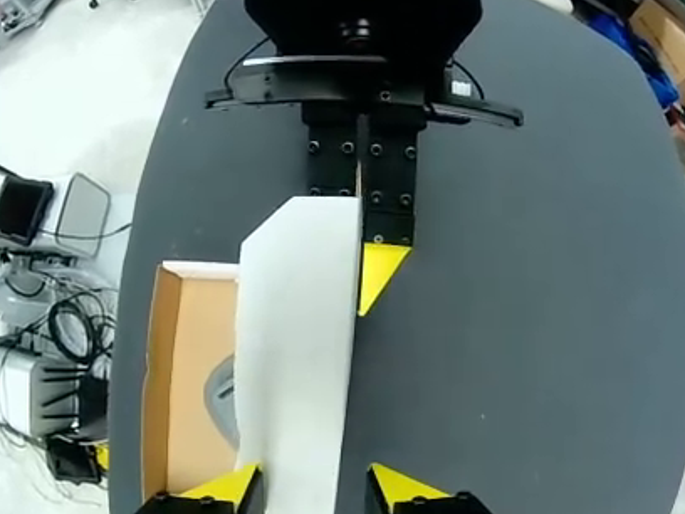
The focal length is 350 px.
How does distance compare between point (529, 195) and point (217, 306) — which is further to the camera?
point (529, 195)

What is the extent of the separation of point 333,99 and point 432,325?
0.646 feet

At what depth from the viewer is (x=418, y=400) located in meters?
0.26

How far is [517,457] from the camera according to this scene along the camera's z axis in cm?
24.9

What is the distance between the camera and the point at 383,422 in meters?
0.25

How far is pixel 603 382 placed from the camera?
0.883ft

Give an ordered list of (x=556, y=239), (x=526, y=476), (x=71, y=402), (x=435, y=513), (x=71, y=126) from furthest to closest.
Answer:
1. (x=71, y=126)
2. (x=71, y=402)
3. (x=556, y=239)
4. (x=526, y=476)
5. (x=435, y=513)

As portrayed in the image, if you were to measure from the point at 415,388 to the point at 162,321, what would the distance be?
205 mm

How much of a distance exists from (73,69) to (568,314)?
83.01 inches

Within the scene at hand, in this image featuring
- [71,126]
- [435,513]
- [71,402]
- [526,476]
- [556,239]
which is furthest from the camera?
[71,126]

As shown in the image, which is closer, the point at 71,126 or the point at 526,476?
the point at 526,476

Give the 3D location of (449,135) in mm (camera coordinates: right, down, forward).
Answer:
(102, -120, 317)

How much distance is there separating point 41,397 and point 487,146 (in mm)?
1127

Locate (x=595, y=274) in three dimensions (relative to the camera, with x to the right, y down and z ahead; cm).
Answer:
(25.8, 0.3, 29.5)

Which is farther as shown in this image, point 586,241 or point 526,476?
point 586,241

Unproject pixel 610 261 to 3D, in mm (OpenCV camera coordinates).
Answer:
(286, -13, 300)

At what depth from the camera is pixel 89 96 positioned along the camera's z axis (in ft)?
3.84

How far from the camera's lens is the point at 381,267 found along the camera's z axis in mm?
147

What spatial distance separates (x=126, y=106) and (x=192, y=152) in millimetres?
1221

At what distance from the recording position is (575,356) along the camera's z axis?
0.27m

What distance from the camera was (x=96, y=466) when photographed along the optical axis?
0.82 m

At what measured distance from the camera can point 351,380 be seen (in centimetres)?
25.9

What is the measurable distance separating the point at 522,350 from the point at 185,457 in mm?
304
